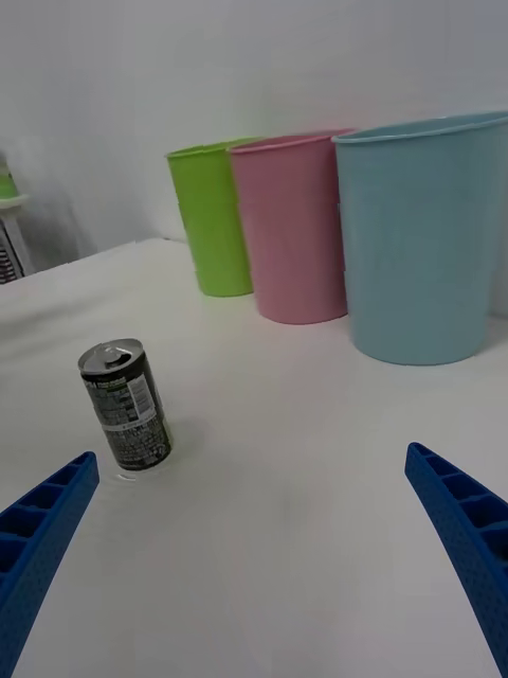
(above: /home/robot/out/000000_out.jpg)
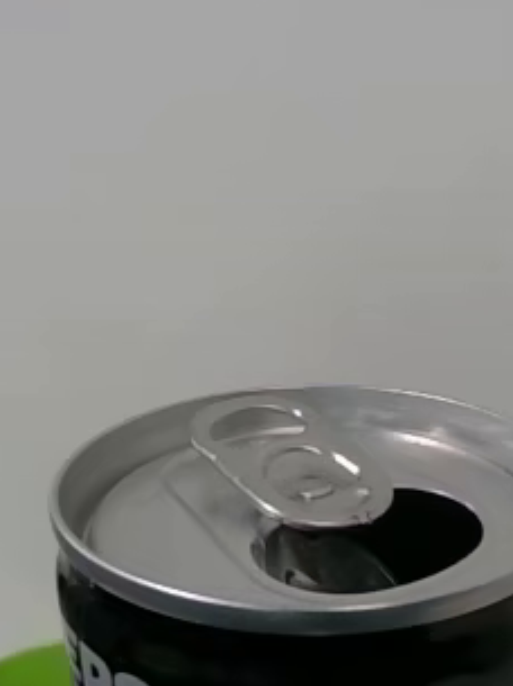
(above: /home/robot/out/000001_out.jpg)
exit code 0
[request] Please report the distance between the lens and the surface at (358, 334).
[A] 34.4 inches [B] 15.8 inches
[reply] B
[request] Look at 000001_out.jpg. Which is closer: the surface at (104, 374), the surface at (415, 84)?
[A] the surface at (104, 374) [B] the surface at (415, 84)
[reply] B
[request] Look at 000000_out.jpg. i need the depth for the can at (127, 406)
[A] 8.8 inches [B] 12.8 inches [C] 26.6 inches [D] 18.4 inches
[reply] B
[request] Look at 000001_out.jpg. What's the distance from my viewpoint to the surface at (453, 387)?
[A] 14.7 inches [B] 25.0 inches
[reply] A
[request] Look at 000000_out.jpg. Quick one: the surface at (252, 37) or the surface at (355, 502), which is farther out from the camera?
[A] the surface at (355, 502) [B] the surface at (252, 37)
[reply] B
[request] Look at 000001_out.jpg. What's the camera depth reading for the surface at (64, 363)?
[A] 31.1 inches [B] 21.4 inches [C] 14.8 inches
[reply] B
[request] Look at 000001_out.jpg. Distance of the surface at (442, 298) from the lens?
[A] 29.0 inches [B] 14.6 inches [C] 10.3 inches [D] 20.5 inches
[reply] B
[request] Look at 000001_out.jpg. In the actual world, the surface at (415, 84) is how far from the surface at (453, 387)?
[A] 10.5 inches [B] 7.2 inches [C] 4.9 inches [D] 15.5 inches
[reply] C
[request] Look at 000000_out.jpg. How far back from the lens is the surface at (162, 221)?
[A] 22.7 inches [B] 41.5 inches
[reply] B
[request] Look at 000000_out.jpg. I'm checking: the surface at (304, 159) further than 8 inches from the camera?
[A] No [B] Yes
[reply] B
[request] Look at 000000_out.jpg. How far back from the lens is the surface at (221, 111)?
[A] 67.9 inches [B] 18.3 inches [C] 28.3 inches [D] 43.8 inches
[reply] C
